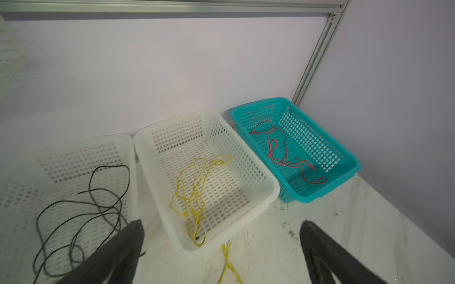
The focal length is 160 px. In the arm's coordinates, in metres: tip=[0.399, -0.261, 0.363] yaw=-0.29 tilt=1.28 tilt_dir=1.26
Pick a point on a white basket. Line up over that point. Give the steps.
White basket: at (242, 186)
Going straight down, the gripper lands: below the picture
Error right in the picture ≈ 0.088 m
Error up in the picture ≈ 0.226 m
Picture right, in the arm's axes = (cos(yaw), sin(yaw)) = (cos(-0.29), sin(-0.29)) = (0.958, -0.286)
Picture up, in the arm's axes = (-sin(yaw), cos(yaw)) = (0.286, 0.958)
Move = error right · picture right + error up · picture up = 0.088 · (0.958, -0.286) + 0.226 · (0.286, 0.958) = (0.149, 0.191) m
Goal = tip + move = (0.399, -0.261) + (0.149, 0.191) = (0.548, -0.070) m
Distance to move = √(0.149² + 0.191²) = 0.242 m
Lined up before moving (within 0.02 m)? 0.242 ≥ 0.02, so no
